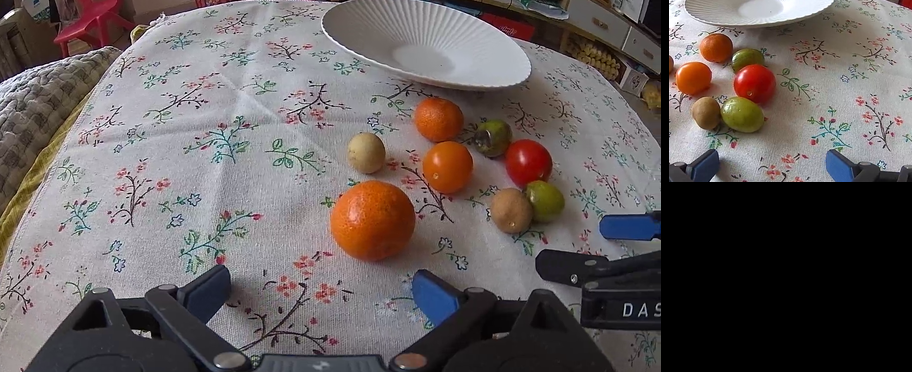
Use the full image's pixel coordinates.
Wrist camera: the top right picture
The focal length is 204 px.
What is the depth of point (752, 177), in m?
0.15
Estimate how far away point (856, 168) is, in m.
0.10
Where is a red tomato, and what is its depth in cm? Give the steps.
Pixel: (754, 83)
Edges: (736, 74), (775, 90)
Size in pixels = √((775 − 736)² + (90 − 74)²) = 42 px
Physical size ≈ 3.7 cm
Depth = focal length × physical size ÷ size in pixels = 204 × 3.7 ÷ 42 = 18.0 cm
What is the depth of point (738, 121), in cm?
15.7
